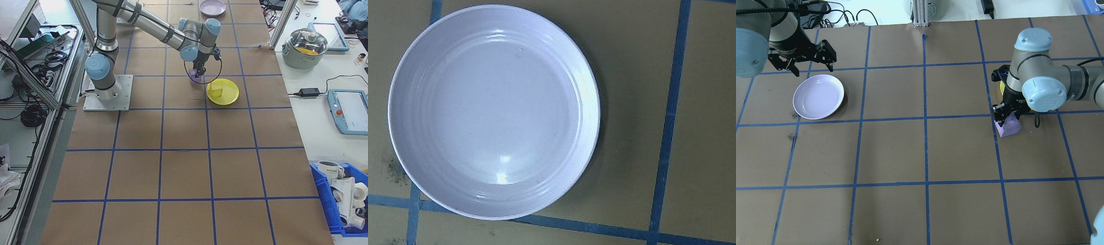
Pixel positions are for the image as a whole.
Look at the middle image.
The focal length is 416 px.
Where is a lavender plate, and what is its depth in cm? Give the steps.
Position in the image: (493, 112)
Endpoints: (494, 4), (494, 220)
Size in pixels = 220 - 4 = 216 px
True size ≈ 20.2 cm
Depth = focal length * true size / size in pixels = 416 * 20.2 / 216 = 38.9 cm
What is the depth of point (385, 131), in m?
0.421
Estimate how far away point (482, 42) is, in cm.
40.8
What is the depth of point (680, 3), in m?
0.406
